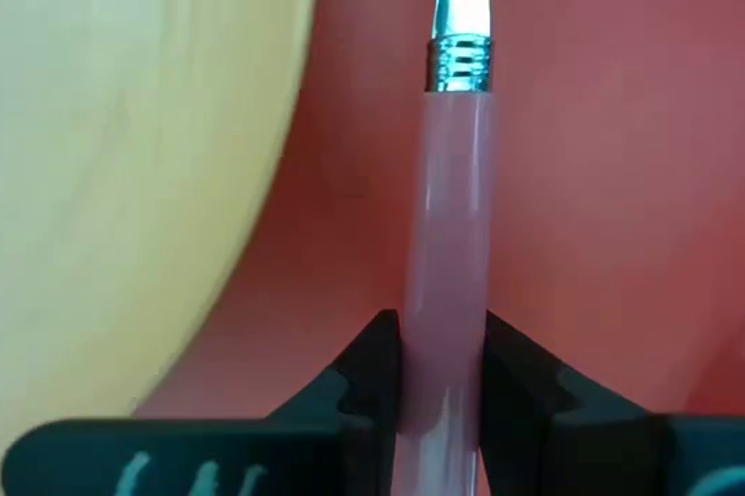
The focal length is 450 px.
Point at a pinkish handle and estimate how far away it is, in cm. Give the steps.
Position in the image: (444, 305)
Endpoints: (408, 292), (486, 297)
Apparent size = √((486 − 408)² + (297 − 292)²) = 78 px
True size ≈ 1.5 cm
Depth = focal length × true size / apparent size = 450 × 1.5 / 78 = 8.7 cm
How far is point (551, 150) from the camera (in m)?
0.109
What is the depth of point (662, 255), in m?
0.116
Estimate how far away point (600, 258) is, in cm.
11.6
